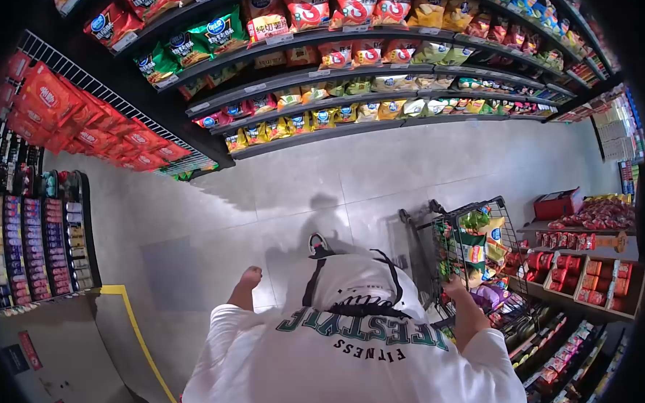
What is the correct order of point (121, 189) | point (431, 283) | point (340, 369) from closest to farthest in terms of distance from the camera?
1. point (340, 369)
2. point (431, 283)
3. point (121, 189)

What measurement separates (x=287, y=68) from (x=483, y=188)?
172.0 cm

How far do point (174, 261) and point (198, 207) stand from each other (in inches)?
19.74

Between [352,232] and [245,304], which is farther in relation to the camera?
[352,232]

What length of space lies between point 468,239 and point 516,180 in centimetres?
173.7

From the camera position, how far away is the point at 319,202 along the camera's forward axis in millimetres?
1454

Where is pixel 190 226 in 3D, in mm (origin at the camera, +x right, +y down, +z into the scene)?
(-1016, 183, 1496)

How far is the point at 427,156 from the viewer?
4.956 feet

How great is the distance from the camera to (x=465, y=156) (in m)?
1.550

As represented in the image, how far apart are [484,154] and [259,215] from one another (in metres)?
1.978

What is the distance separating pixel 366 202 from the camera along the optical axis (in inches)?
58.26

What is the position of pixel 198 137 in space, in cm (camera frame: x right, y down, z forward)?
(-64.5, -34.6, 101.6)

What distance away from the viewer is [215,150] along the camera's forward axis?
1203 millimetres

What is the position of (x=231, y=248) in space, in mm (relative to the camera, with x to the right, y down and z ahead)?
(-648, 335, 1481)

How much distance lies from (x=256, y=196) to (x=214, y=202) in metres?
0.333

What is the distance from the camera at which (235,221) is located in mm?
1485

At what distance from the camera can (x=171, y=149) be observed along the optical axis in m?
0.860

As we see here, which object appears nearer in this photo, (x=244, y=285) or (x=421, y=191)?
(x=244, y=285)

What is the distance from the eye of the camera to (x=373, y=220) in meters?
1.471

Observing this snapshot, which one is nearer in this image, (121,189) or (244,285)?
(244,285)

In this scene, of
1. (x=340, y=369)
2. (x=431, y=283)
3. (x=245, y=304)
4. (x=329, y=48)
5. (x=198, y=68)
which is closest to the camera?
(x=340, y=369)

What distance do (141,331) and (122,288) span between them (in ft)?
1.669

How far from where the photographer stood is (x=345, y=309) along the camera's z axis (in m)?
0.354
